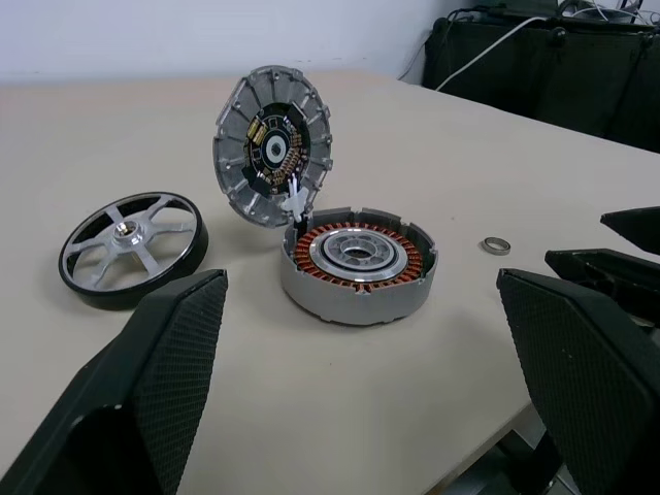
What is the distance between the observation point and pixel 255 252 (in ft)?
0.919

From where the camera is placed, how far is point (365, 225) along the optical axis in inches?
10.95

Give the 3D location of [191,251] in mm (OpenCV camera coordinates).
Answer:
(-79, 1, 236)

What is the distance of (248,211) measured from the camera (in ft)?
0.786

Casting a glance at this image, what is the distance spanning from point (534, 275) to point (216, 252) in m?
0.223

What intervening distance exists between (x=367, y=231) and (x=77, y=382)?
8.68 inches

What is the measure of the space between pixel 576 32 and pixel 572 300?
1.044m

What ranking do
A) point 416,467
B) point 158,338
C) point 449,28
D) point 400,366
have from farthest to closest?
point 449,28
point 400,366
point 416,467
point 158,338

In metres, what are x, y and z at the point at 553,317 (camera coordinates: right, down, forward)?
(0.045, 0.013, 0.079)

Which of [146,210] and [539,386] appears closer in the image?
[539,386]

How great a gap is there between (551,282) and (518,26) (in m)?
1.019

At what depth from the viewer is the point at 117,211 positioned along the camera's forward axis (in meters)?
0.260

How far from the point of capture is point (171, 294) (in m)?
0.078

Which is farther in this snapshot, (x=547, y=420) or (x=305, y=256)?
(x=305, y=256)

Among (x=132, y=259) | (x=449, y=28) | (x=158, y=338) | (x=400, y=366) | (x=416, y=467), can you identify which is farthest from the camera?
(x=449, y=28)

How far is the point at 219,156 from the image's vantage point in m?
0.222

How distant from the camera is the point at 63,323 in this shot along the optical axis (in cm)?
21.6

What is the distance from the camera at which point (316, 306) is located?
22.4cm

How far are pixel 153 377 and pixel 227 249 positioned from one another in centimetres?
22.4

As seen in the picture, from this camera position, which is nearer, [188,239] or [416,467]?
[416,467]

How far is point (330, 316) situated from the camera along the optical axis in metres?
0.224

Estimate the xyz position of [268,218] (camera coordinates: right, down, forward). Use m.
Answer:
(-0.037, -0.020, 0.255)

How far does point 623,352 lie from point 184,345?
0.073 m
